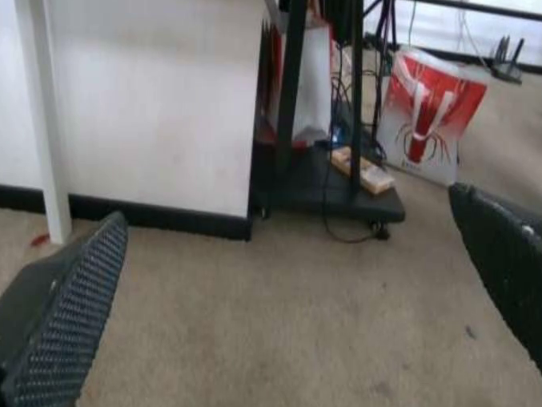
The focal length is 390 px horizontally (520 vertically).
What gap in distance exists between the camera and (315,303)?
2.816 feet

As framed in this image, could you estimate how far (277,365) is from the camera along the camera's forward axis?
72.5 centimetres

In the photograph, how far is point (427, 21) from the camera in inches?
111.90

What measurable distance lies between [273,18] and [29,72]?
639mm

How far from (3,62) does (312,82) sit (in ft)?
2.412

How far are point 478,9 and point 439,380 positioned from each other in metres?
2.464

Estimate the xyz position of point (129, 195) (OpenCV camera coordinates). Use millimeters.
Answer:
(-339, -14, 926)

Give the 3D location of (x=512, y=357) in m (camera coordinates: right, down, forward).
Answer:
(0.500, 0.238, 0.835)

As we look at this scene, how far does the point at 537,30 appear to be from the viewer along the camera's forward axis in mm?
2887

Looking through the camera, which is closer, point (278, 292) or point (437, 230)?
point (278, 292)

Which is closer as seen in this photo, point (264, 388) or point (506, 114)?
point (264, 388)

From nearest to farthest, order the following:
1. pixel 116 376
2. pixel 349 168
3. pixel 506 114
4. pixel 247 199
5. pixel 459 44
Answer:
pixel 116 376 < pixel 247 199 < pixel 349 168 < pixel 506 114 < pixel 459 44

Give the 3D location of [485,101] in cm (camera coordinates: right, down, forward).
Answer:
(124.4, -44.4, 228.6)

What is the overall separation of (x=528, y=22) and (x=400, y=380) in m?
2.942

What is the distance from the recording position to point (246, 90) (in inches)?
32.98

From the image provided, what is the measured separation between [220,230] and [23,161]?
0.480 metres

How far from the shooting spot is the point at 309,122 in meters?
1.097

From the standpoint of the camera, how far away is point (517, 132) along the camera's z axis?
1958mm

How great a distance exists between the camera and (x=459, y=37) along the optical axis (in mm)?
2897

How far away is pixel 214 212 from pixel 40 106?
414mm

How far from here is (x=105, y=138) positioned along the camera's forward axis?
868mm

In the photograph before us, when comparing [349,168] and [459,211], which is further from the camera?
[349,168]

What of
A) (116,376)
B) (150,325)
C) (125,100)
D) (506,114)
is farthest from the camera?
(506,114)
